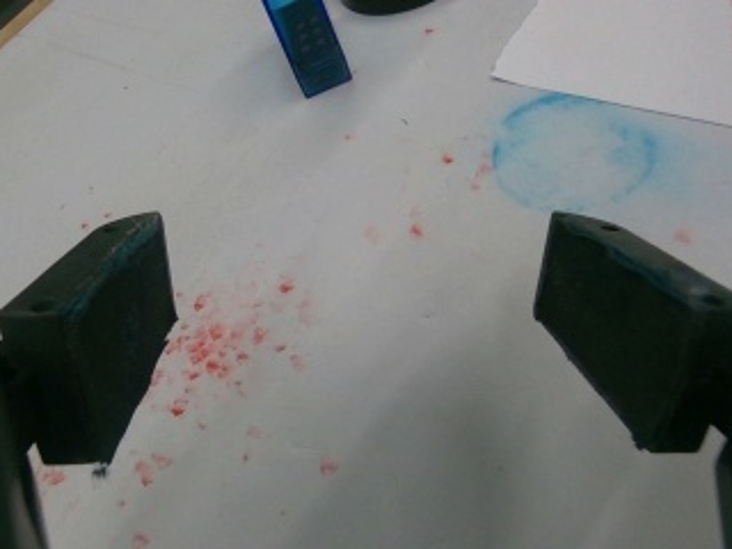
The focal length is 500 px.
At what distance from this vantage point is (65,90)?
0.903 ft

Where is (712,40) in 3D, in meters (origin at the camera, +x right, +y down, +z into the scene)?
(0.109, -0.074, 0.165)

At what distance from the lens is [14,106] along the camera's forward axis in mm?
284

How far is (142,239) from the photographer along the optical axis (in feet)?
0.302

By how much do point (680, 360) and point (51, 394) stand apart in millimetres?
91

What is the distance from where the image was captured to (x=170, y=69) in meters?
0.252

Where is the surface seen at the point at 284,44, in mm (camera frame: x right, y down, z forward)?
(-31, -87, 185)

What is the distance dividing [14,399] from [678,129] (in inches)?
6.90

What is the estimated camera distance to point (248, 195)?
0.617ft

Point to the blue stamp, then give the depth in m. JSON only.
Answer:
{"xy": [305, 42], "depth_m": 0.186}

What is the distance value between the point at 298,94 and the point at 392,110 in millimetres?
46

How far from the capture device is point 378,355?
0.141 m

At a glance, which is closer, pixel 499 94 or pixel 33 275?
pixel 499 94

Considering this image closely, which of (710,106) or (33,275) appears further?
(33,275)

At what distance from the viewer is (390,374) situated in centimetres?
13.8

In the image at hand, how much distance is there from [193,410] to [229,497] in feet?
0.097

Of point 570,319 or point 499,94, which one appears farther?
point 499,94

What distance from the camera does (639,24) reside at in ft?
0.578
